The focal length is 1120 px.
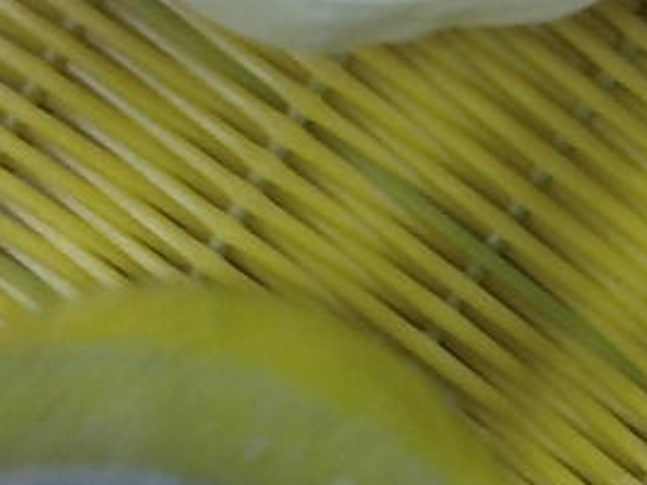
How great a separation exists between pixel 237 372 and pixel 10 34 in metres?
0.075

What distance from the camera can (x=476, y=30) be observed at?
0.519 feet

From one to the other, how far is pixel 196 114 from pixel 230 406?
0.197ft

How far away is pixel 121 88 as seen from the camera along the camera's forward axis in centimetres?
16.5

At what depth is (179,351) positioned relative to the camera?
0.118m

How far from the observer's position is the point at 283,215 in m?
0.165

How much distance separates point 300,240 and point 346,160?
0.044 feet

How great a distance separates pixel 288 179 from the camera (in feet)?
0.537

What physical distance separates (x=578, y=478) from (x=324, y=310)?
46 mm

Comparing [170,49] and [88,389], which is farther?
[170,49]

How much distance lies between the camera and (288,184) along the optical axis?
16.4cm

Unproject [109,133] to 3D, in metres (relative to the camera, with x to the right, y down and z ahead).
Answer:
(-0.031, -0.016, 0.167)

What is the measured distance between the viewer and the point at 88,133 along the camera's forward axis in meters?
0.168

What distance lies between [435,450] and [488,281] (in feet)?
0.135

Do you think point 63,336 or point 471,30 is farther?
point 471,30

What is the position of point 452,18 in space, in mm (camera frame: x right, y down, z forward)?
(15, -27, 134)

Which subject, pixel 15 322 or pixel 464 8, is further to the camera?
pixel 15 322

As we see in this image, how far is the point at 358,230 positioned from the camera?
0.539ft

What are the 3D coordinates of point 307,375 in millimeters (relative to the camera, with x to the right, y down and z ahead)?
(-2, 15, 125)

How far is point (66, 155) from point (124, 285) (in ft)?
0.069

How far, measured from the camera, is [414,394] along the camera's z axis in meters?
0.155
